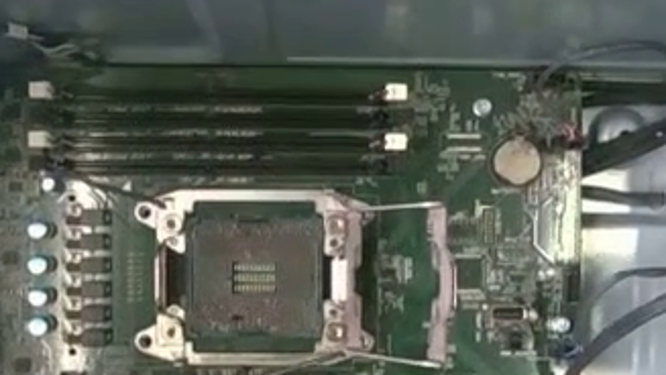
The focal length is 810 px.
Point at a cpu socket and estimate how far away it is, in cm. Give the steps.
Pixel: (259, 263)
Endpoints: (155, 278), (355, 278)
Size in pixels = 355 − 155 = 200 px
Actual size ≈ 8.6 cm
Depth = focal length × actual size ÷ size in pixels = 810 × 8.6 ÷ 200 = 34.8 cm
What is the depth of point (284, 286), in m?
0.351
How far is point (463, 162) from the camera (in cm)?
35.5
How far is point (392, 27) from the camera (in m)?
0.294
